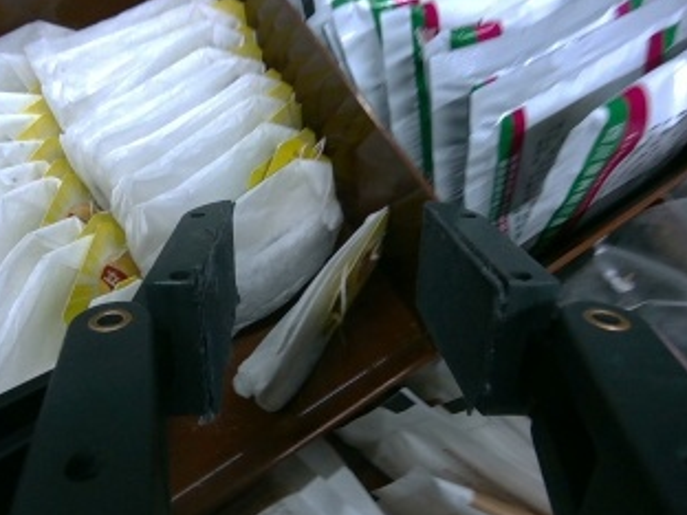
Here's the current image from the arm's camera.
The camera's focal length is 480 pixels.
3D distance between point (157,23) and the brown divider at (346,133) - 60 mm
point (657,196) distance from point (289,23) - 102 mm
the brown divider at (346,133) depth (from camera) - 128 mm
distance camera to point (657,196) - 122 mm
point (157,23) distance from viewpoint - 124 mm
